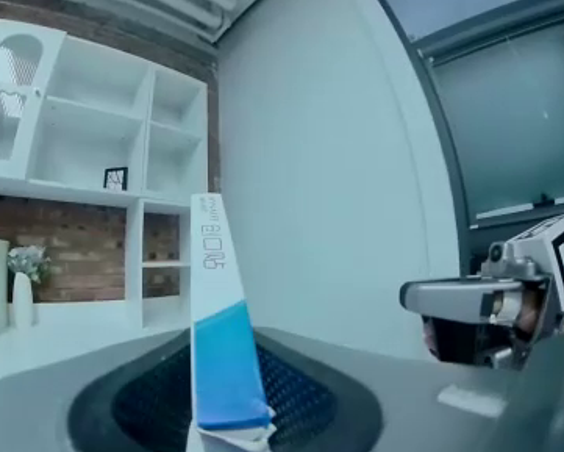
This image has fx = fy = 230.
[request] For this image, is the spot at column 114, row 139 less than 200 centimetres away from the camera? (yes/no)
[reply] yes
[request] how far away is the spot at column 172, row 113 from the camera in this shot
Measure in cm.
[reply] 114.8
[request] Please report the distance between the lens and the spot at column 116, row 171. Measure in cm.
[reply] 83.6
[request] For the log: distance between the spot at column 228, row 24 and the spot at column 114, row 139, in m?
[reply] 1.156
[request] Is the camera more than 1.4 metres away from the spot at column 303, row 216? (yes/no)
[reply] no
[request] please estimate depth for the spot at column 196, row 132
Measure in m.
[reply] 1.057
